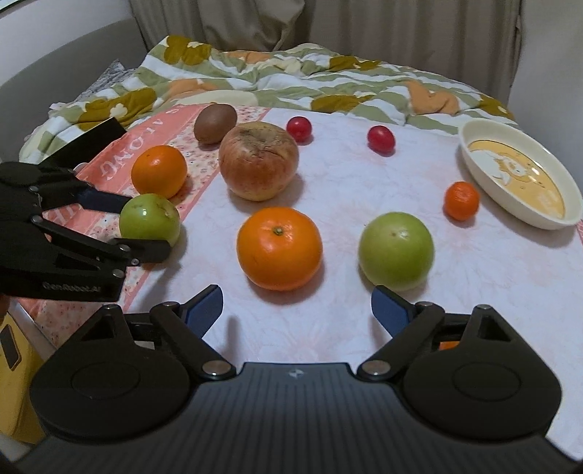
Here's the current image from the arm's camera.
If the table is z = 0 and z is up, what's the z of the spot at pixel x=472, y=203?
2.4 centimetres
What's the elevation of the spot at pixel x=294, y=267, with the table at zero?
3.1 centimetres
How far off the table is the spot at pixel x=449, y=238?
0.0 centimetres
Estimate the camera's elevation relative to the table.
17.5 centimetres
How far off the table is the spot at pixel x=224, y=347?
0.0 centimetres
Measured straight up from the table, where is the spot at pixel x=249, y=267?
2.6 centimetres
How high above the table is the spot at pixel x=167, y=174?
3.1 centimetres
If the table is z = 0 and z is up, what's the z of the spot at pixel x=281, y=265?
3.3 centimetres
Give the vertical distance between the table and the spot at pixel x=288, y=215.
4.4 centimetres
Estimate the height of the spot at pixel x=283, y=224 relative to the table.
4.4 centimetres
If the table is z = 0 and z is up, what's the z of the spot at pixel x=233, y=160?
5.1 centimetres
